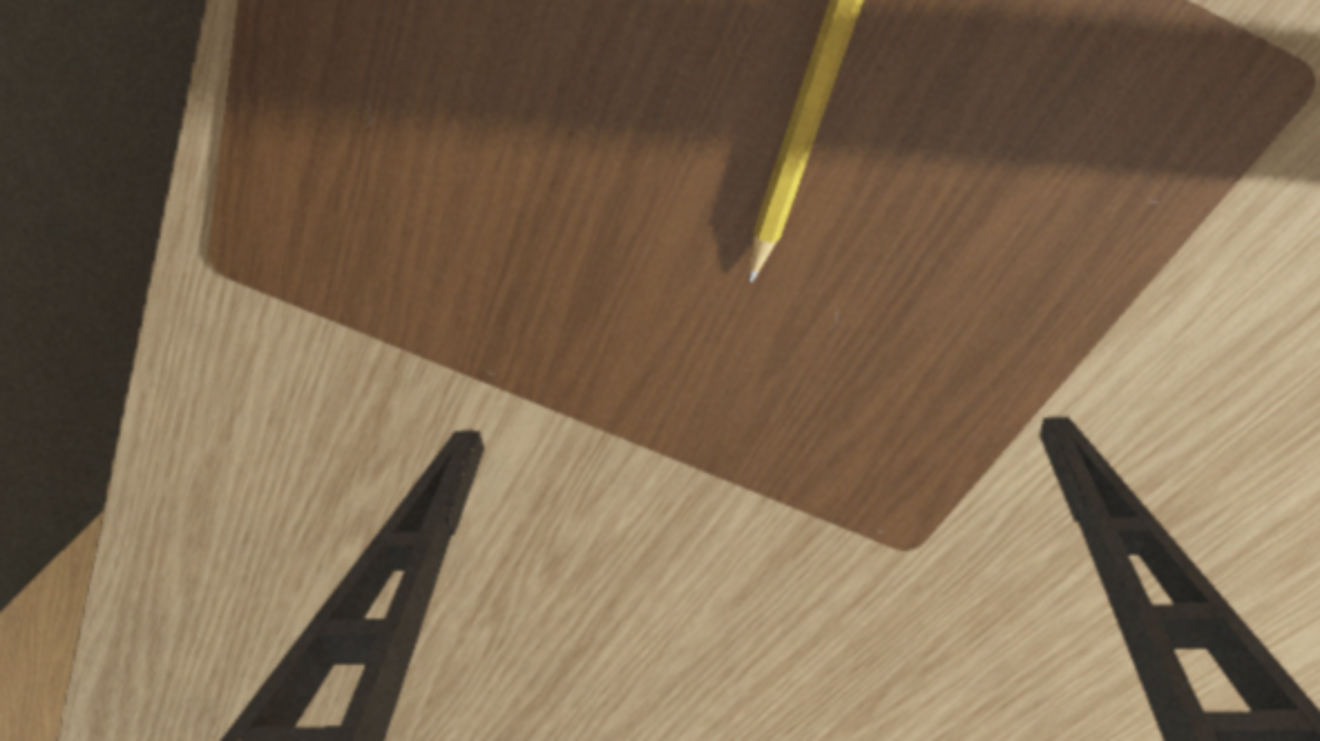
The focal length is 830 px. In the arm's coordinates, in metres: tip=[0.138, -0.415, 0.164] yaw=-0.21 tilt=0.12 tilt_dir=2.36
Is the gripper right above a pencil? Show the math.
Pencil: at (816, 90)
Spot straight below the gripper: (799, 103)
Offset right in the picture ≈ 0.006 m
Offset up in the picture ≈ 0.005 m
Picture right, in the arm's axes = (cos(yaw), sin(yaw)) = (cos(-0.21), sin(-0.21)) = (0.978, -0.208)
Picture up, in the arm's axes = (-sin(yaw), cos(yaw)) = (0.208, 0.978)
Move = offset right × picture right + offset up × picture up = 0.006 × (0.978, -0.208) + 0.005 × (0.208, 0.978) = (0.007, 0.004) m
Target = tip + move = (0.138, -0.415) + (0.007, 0.004) = (0.145, -0.411) m
Distance to move = √(0.007² + 0.004²) = 0.008 m
Lined up (within 0.02 m)? 0.008 < 0.02, so yes
